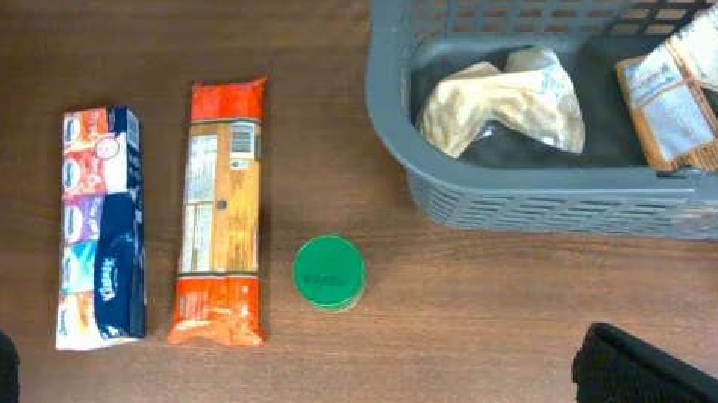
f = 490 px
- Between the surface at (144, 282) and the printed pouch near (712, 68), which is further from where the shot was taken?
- the surface at (144, 282)
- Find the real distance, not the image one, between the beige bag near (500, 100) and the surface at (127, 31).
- 49.6 centimetres
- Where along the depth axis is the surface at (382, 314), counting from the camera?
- 52.3 centimetres
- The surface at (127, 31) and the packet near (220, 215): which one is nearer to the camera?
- the packet near (220, 215)
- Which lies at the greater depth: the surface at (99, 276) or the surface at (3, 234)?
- the surface at (3, 234)
